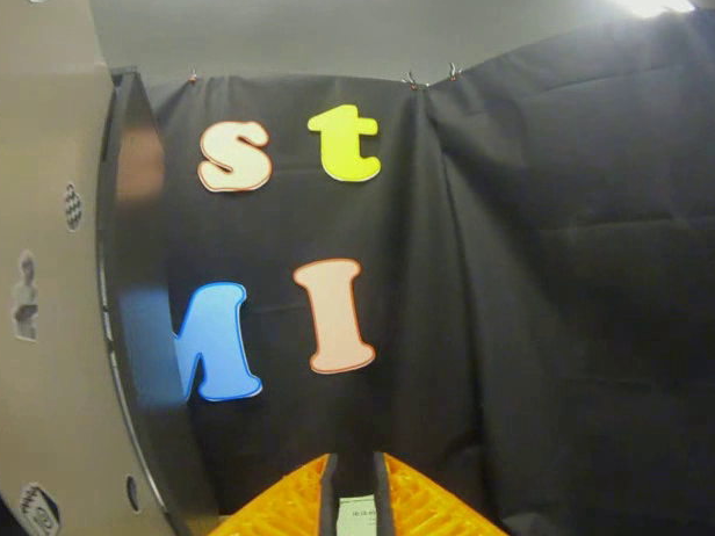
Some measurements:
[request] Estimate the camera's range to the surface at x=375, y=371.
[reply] The surface at x=375, y=371 sits about 91.0 cm away.
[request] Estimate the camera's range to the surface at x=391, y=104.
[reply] The surface at x=391, y=104 sits about 113.8 cm away.
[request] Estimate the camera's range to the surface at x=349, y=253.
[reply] The surface at x=349, y=253 sits about 96.5 cm away.
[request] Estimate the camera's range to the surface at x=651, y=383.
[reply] The surface at x=651, y=383 sits about 50.8 cm away.
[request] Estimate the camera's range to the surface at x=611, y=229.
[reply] The surface at x=611, y=229 sits about 62.3 cm away.
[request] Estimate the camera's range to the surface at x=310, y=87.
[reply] The surface at x=310, y=87 sits about 106.4 cm away.
